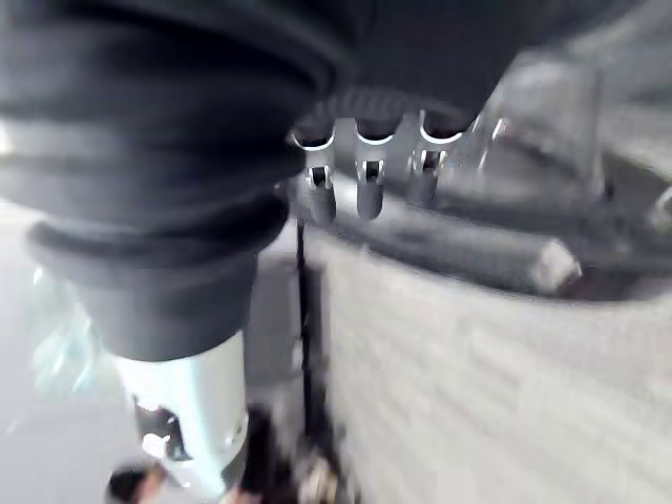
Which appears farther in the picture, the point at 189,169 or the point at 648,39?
the point at 648,39

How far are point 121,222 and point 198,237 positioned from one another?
0.047 ft

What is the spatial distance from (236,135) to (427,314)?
3.289ft

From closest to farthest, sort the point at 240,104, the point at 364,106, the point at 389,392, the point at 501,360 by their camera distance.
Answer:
the point at 240,104
the point at 364,106
the point at 501,360
the point at 389,392

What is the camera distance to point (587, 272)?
0.231 metres

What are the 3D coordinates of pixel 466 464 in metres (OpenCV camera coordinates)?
(0.397, 0.532, 0.899)

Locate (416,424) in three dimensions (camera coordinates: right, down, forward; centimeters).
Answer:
(31.1, 50.6, 107.4)

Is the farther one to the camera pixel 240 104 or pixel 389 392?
pixel 389 392

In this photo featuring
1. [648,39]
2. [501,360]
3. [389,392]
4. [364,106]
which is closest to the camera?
[364,106]

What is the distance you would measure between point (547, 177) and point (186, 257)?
289mm

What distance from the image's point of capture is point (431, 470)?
102.8 centimetres

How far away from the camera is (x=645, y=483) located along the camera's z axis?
51.8 centimetres

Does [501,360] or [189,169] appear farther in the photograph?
[501,360]

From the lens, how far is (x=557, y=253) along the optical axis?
0.246 m

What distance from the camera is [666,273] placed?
0.202 metres

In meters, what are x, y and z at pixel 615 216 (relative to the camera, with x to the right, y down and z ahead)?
(0.199, -0.035, 0.223)

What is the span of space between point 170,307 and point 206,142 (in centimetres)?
4.3

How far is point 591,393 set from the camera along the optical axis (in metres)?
0.587

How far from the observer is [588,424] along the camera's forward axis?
1.961 feet

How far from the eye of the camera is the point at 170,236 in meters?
0.068

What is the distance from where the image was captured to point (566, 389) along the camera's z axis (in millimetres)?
633

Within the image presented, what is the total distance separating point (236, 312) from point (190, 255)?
0.150 ft

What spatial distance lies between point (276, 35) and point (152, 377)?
11.2 centimetres
